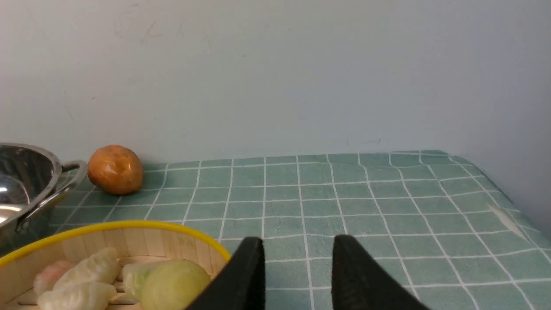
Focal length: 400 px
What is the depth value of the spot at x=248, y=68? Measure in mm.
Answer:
548 mm
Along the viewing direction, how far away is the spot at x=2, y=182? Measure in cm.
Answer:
51.9 cm
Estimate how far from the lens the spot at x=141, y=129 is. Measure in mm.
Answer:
588 mm
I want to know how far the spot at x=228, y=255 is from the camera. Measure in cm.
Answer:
32.6 cm
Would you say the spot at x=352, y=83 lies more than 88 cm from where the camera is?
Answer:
no
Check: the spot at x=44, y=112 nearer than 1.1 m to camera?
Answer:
yes
